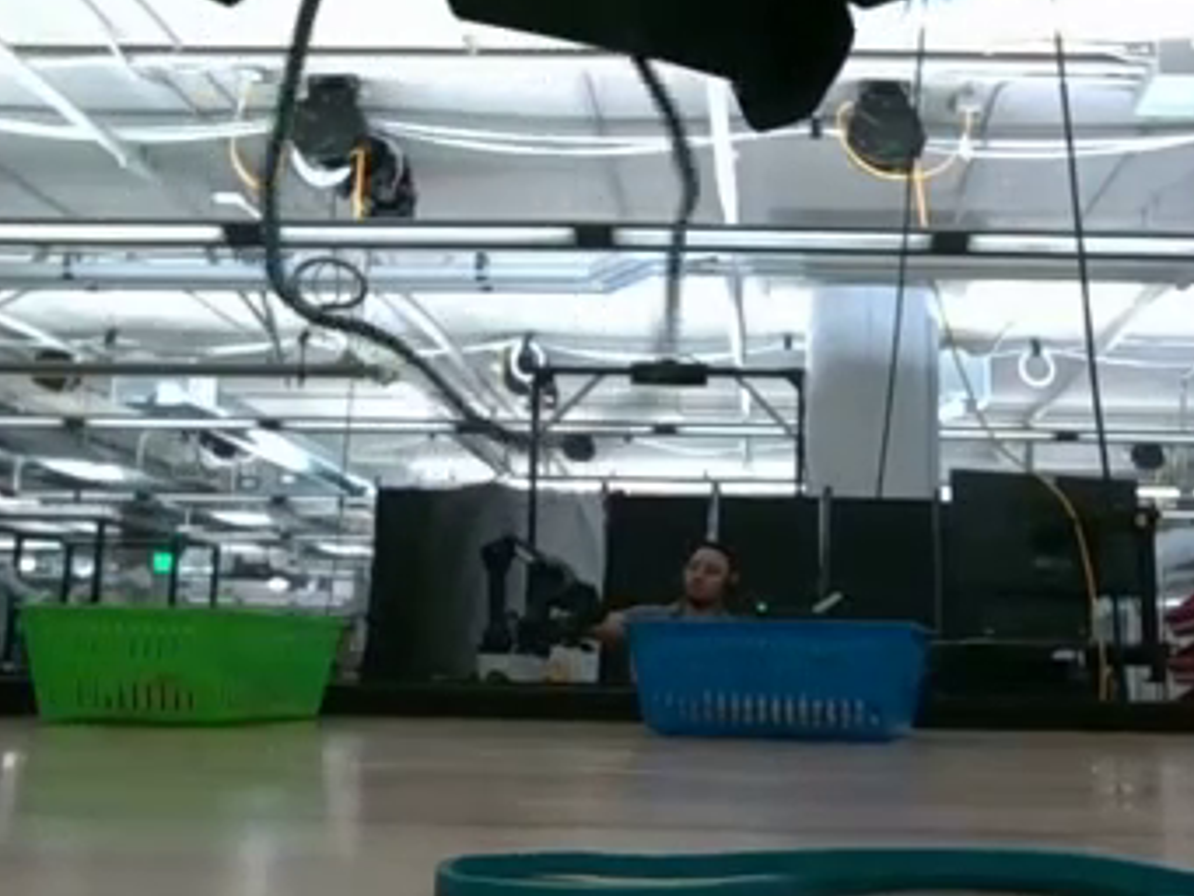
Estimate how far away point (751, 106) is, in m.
0.316
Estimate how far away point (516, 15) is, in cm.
25.7
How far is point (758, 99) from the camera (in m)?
0.309
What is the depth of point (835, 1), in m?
0.297
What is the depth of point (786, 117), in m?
0.322
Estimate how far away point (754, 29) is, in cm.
27.0
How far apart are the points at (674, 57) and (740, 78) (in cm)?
1.9
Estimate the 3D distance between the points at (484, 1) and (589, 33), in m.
0.025
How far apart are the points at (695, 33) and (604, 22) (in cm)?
2.1
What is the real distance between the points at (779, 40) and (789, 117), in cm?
2.4
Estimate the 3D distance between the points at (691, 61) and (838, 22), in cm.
4.6
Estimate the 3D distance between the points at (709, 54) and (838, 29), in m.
0.043
